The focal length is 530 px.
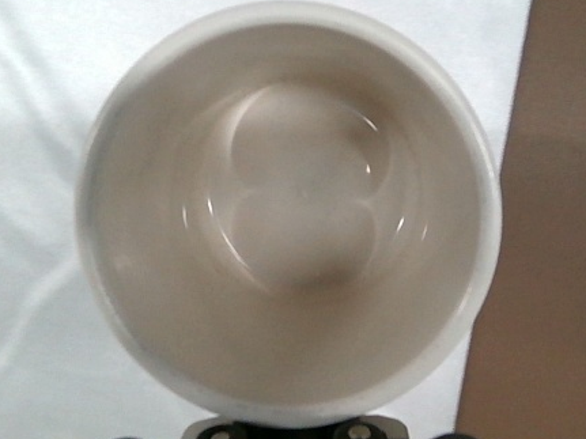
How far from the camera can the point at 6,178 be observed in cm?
35.6

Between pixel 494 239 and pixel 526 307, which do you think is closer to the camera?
pixel 494 239

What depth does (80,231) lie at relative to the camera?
122 mm

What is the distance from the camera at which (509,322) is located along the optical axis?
0.340 metres

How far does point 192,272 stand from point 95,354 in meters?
0.237

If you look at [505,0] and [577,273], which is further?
[577,273]

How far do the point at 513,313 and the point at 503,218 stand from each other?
0.064 metres

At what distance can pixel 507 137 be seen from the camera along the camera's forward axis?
1.053 feet

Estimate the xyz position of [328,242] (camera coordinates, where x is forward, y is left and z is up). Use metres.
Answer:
(0.197, -0.013, -0.009)

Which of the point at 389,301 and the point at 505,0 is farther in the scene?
the point at 505,0

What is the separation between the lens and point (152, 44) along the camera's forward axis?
33.2 centimetres

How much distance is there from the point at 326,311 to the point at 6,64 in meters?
0.282

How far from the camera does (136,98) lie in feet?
0.413

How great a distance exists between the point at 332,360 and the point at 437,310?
0.112ft

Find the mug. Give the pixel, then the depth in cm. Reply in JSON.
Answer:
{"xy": [286, 211], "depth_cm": 19.6}

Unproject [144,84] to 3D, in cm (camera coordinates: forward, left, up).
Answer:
(12.5, 3.5, 3.2)

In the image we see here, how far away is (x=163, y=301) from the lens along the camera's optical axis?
148mm

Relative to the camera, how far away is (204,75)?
0.480 feet
